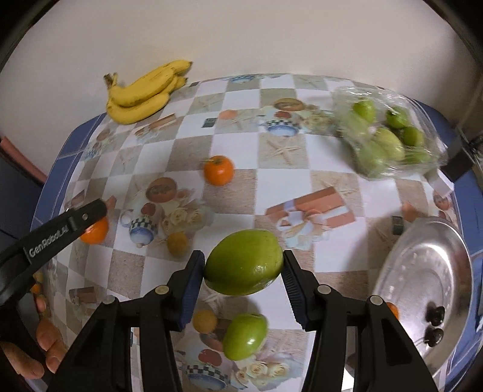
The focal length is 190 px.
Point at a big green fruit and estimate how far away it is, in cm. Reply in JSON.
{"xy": [247, 260], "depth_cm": 9.6}
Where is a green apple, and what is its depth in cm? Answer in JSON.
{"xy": [245, 335], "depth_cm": 12.9}
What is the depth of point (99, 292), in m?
0.193
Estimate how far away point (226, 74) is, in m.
0.331
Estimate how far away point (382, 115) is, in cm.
21.8
